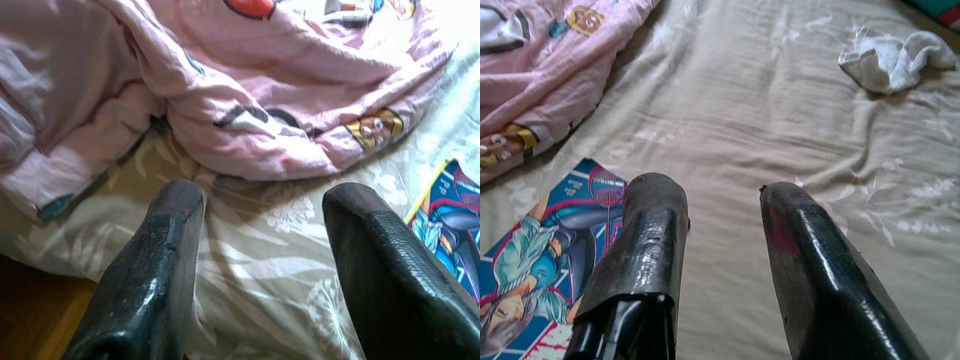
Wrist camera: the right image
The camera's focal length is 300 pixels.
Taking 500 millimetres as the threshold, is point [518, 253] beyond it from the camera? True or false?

False.

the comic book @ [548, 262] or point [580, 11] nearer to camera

comic book @ [548, 262]

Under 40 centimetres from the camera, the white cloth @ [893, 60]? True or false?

False.

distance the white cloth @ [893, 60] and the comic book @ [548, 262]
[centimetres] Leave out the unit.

59.6

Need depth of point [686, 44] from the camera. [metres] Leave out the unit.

0.529

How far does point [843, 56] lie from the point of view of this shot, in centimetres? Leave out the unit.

54.6

